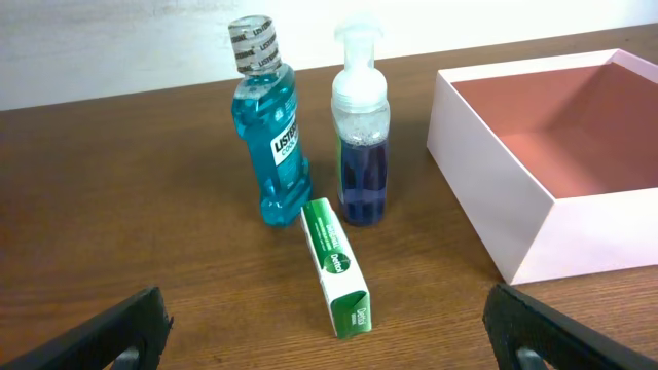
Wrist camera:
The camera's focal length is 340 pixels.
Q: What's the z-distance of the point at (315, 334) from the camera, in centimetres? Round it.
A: 24cm
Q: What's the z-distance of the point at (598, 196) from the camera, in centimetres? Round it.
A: 20cm
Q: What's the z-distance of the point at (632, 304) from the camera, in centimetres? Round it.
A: 24cm
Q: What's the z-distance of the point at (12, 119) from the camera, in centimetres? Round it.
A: 54cm
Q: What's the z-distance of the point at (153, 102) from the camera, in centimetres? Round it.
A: 55cm
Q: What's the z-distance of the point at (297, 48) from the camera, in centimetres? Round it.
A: 57cm
